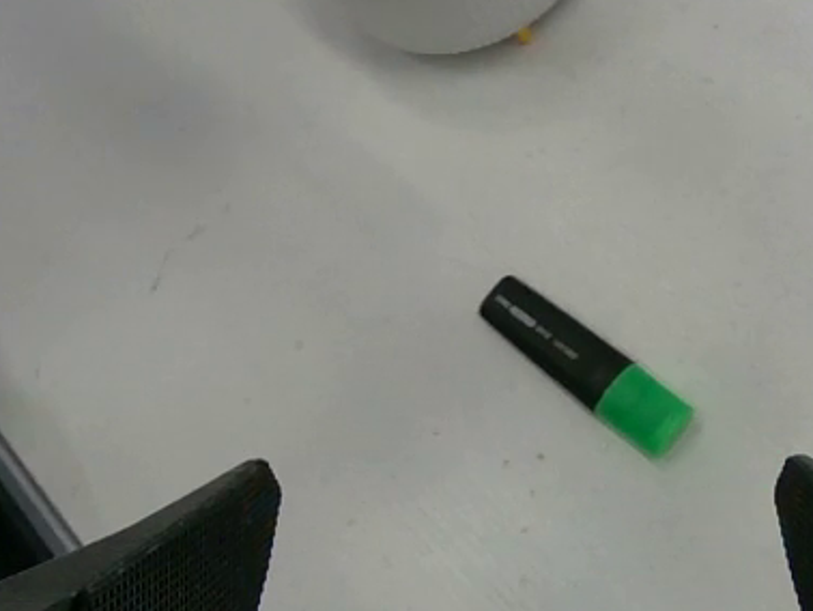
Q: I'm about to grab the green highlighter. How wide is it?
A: about 0.025 meters
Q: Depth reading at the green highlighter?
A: about 0.351 meters
